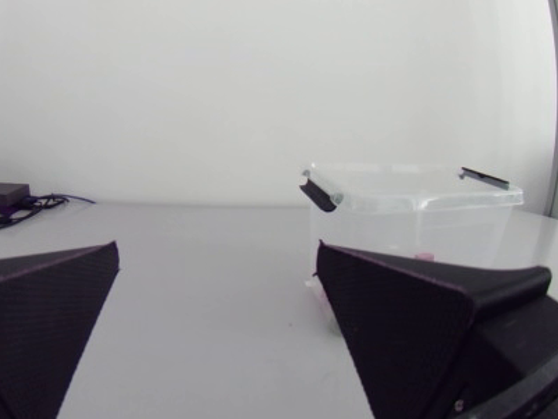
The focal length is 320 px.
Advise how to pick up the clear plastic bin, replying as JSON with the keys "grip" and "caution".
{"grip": "hold it firmly by the rim or opposite sides", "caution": "keep it level so that anything inside doesn't shift or spill"}
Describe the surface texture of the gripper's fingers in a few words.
fine, ribbed or grid-like texture
need distance the container @ (412,201) to point (436,59)
Answer in centimetres.
75.6 cm.
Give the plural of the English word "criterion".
criteria
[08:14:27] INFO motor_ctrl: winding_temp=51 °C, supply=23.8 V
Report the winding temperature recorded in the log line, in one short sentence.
The winding temperature was 51 °C.
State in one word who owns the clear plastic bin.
Unknown
